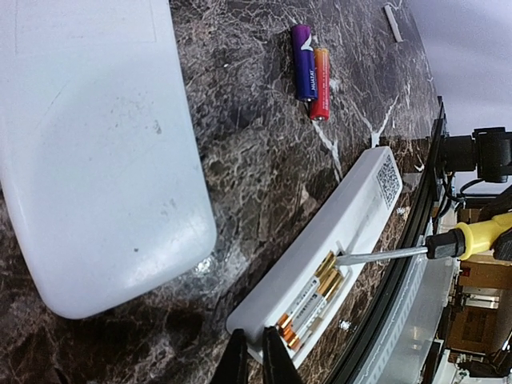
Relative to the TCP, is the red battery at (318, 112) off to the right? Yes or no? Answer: Yes
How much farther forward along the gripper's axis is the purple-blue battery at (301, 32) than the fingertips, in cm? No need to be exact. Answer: 9
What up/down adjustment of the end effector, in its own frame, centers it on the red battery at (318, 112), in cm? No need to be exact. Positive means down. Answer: -7
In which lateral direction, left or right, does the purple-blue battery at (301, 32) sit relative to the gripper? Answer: right
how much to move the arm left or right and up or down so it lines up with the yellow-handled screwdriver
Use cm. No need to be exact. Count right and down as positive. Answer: [10, -2]
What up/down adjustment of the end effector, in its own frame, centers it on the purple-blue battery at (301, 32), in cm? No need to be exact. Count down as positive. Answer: -11
